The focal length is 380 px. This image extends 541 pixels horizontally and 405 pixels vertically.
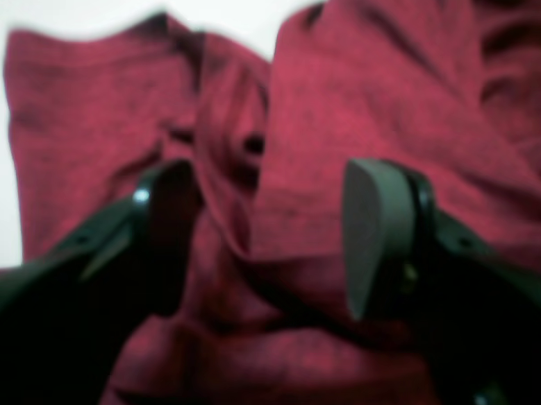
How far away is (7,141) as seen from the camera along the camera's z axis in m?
0.16

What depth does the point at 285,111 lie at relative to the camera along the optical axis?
0.483 feet

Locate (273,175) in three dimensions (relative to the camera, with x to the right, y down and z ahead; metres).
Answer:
(0.001, -0.009, 0.134)

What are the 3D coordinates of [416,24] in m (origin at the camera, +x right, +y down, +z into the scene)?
(0.067, -0.082, 0.173)

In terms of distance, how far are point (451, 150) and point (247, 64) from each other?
0.287ft

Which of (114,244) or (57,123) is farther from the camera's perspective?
(57,123)

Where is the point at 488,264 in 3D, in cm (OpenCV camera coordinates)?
(3.9, 1.1, 6.7)

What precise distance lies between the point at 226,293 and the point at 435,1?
0.17 metres

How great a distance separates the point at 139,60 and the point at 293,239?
0.397 ft

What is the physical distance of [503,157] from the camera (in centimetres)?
13.4

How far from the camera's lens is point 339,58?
16.2cm

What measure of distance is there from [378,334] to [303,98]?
0.09 meters

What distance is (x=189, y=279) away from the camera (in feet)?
0.45

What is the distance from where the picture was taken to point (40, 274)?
6.2 centimetres

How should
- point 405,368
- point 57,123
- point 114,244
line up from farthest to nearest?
point 57,123 → point 405,368 → point 114,244

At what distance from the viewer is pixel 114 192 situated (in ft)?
0.51

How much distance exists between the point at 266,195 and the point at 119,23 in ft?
0.42

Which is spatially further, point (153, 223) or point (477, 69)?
point (477, 69)

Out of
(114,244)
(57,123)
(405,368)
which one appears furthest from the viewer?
(57,123)

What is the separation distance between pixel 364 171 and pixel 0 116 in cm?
16.4

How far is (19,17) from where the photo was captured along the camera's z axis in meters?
0.19

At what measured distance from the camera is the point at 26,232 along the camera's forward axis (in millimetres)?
142

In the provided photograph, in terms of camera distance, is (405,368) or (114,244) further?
(405,368)
